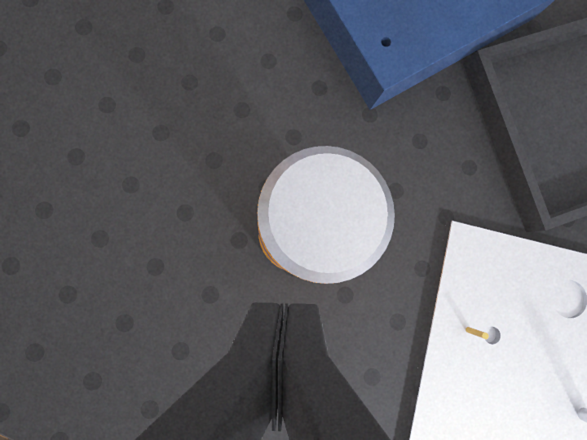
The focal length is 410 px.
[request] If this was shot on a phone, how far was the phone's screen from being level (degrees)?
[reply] About 7 deg
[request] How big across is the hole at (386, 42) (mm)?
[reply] About 7 mm
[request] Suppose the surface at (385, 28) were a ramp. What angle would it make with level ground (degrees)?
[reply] About 0 deg
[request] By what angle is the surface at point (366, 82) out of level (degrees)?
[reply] About 90 deg
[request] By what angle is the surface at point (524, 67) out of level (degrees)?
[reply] About 0 deg
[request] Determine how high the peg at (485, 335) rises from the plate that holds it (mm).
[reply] About 21 mm
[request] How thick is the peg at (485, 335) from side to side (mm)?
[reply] About 4 mm
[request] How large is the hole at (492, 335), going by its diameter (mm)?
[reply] About 12 mm
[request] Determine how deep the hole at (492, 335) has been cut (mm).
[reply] About 6 mm
